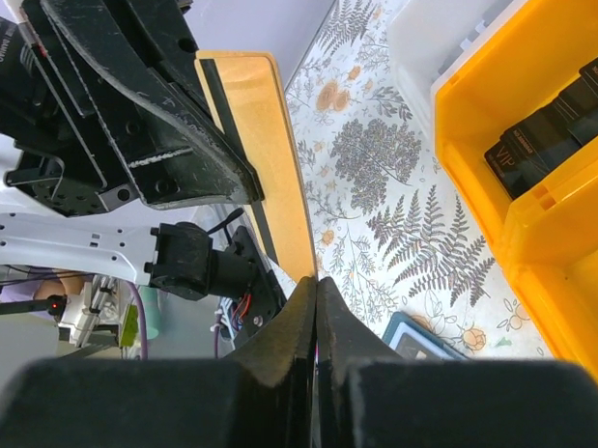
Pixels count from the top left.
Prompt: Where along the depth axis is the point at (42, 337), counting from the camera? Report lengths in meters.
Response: About 2.363 m from the camera.

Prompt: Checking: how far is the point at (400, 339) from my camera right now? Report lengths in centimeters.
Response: It's roughly 35.3 cm from the lens.

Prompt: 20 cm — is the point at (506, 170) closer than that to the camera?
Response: No

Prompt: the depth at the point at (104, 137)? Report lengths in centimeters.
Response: The depth is 21.2 cm.

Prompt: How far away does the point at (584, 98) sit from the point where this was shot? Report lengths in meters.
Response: Looks like 0.278 m.

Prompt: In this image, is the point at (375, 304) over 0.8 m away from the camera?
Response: No

